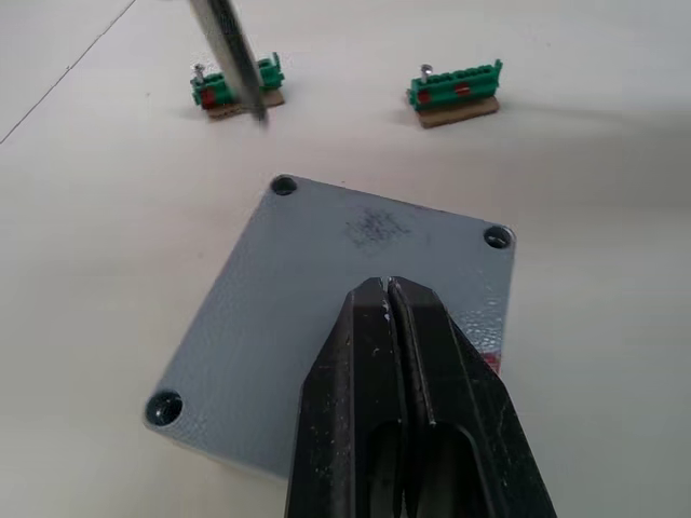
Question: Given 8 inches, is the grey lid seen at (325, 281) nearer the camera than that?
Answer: yes

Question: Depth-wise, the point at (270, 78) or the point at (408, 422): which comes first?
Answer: point at (408, 422)

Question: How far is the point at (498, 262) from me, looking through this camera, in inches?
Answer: 4.4

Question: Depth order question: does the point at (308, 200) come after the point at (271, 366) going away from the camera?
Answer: yes

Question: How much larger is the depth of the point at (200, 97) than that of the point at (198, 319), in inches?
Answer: 4.6

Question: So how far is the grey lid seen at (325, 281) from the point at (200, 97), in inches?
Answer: 6.2

